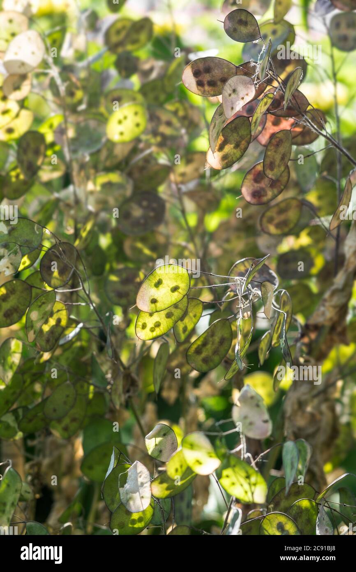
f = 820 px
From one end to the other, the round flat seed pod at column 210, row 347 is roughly 4 cm.
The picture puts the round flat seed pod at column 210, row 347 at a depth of 62 cm.
